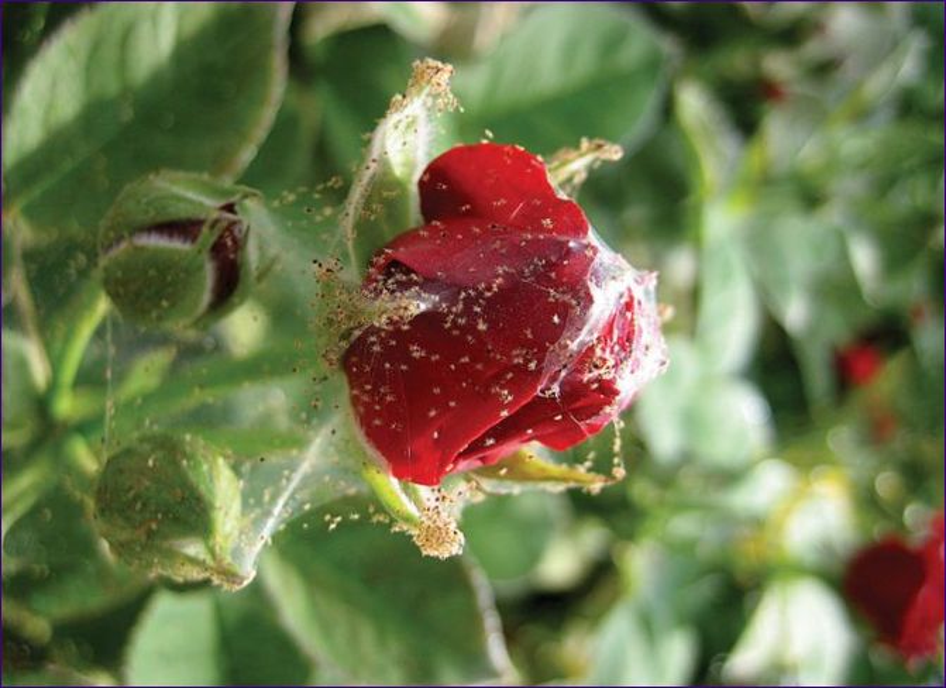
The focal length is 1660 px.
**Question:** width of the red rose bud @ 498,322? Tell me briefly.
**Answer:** I'd put it at 2.4 cm.

